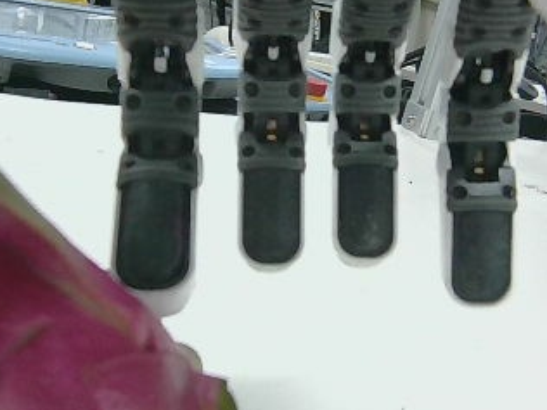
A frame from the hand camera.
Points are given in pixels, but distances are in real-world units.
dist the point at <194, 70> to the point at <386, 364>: 19.6 centimetres
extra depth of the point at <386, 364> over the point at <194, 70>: 16.3 centimetres
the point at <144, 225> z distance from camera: 15.3 centimetres
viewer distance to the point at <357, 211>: 21.2 centimetres
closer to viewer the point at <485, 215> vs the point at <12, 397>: the point at <12, 397>
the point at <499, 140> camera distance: 18.3 centimetres
